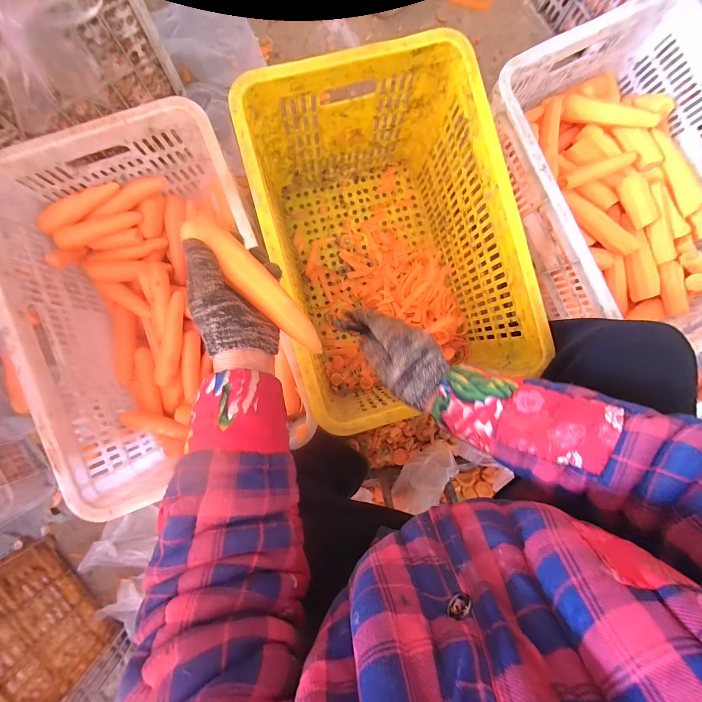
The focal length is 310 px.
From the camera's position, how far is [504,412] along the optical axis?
0.28 metres

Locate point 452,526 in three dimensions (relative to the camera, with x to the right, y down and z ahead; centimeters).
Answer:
(7.8, 13.4, 23.5)

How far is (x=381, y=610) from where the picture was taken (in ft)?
0.57

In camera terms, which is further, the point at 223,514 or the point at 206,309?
the point at 206,309

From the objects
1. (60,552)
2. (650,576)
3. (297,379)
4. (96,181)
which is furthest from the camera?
(60,552)

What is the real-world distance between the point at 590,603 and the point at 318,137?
2.251 ft

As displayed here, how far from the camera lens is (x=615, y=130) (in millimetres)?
572

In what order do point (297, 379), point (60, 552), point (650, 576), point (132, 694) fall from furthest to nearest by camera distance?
1. point (60, 552)
2. point (297, 379)
3. point (132, 694)
4. point (650, 576)

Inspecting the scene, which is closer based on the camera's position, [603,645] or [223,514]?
[603,645]

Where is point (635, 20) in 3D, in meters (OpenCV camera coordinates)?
(0.461, -0.534, 0.500)

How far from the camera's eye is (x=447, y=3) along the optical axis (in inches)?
29.38

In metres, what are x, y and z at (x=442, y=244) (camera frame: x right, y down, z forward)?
(0.207, -0.240, 0.695)

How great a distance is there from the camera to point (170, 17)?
71.6cm

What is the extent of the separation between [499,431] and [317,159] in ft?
2.04

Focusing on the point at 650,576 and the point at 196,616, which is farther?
the point at 196,616

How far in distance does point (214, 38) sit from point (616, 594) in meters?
1.09

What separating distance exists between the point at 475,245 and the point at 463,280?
93 millimetres

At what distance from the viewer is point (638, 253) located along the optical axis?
57.2cm

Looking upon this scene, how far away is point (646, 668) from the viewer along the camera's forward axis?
4.83 inches

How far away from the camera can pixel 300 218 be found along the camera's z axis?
718mm

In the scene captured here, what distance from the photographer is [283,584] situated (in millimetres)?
236

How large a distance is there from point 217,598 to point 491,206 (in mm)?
567

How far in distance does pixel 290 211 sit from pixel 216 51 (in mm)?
384
